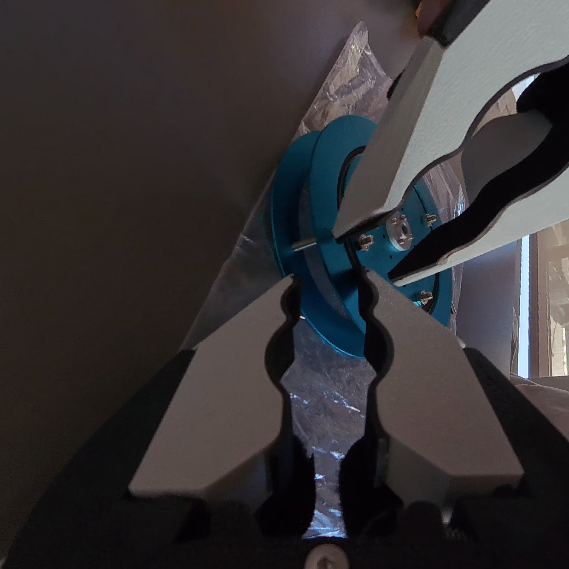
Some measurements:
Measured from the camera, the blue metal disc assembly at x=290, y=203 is 16 cm away.
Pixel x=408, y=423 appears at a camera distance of 7 cm.
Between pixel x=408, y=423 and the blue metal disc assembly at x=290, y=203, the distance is 11 cm.
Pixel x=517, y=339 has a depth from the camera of 175 cm.
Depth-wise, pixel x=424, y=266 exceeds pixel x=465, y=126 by 3 cm.
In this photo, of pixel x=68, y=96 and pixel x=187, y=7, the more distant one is pixel x=187, y=7.
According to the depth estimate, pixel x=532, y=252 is 218 cm from the camera.
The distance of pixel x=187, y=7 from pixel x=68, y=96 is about 7 cm.
